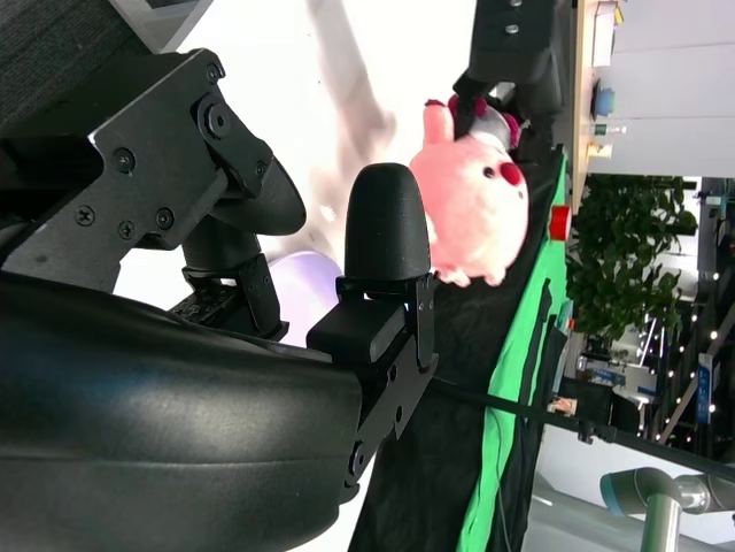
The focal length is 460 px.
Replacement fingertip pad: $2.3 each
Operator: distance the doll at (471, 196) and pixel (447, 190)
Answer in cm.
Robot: 2.1 cm.
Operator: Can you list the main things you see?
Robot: Pink plush toy, black robotic fingers, purple round object, green and black cloth, leafy plants
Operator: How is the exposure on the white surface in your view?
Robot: It is very bright and looks overexposed in places.
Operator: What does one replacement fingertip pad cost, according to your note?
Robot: $2.3
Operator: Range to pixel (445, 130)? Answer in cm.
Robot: 41.1 cm.
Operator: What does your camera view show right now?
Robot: A sideways view past black robotic fingers shows a pink plush toy near a white surface and dark cloth, with green fabric, plants and a room with small lights behind.
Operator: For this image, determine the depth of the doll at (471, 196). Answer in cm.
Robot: 38.7 cm.
